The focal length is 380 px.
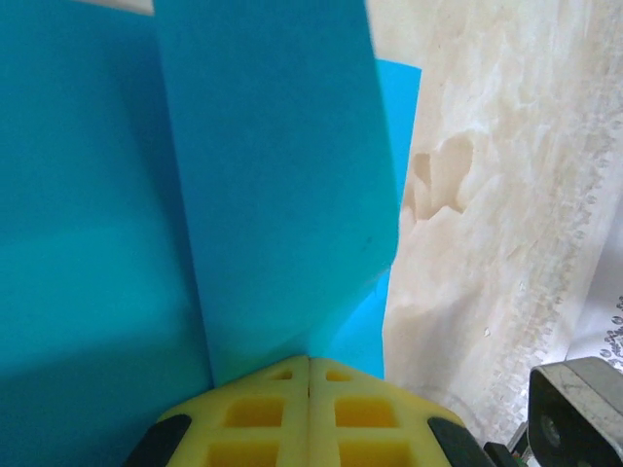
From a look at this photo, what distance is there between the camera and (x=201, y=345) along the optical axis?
2.84 inches

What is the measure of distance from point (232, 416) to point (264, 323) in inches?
0.74

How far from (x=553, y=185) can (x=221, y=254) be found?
23.3cm

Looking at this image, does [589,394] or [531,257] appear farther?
[531,257]

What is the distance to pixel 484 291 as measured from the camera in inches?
7.32

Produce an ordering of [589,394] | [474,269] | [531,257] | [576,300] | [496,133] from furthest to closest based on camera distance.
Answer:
[576,300] > [531,257] > [474,269] > [496,133] > [589,394]

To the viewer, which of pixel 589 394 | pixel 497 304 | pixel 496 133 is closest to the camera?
pixel 589 394

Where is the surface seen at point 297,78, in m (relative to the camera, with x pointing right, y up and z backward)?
(-0.001, 0.027, -0.065)

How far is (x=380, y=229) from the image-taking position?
9.3cm

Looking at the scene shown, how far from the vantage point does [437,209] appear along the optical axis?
12.4cm

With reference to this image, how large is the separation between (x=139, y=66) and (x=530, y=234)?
0.230 metres

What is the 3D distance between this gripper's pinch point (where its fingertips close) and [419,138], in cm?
6.9

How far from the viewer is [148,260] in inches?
2.40

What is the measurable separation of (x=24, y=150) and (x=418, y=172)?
92 mm

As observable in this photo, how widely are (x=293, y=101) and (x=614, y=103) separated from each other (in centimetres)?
35.1

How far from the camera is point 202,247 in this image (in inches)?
2.57

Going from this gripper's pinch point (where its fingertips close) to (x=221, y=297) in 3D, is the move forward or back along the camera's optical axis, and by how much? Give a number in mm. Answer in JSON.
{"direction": "back", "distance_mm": 22}

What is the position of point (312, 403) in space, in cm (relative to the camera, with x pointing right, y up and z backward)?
(0.1, -3.0, -6.9)

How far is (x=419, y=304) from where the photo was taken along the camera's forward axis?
0.135m

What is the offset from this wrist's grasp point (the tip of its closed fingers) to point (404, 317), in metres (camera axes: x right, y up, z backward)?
(0.033, 0.007, -0.035)

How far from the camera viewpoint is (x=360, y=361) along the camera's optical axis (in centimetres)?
11.0

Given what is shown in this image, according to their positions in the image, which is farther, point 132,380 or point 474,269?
point 474,269

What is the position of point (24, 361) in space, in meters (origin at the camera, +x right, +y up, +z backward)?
(-0.038, -0.017, -0.052)

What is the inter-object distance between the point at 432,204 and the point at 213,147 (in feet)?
0.269

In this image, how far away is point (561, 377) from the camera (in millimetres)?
123

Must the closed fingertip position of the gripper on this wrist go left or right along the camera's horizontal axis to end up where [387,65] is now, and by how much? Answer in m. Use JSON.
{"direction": "right", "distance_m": 0.018}
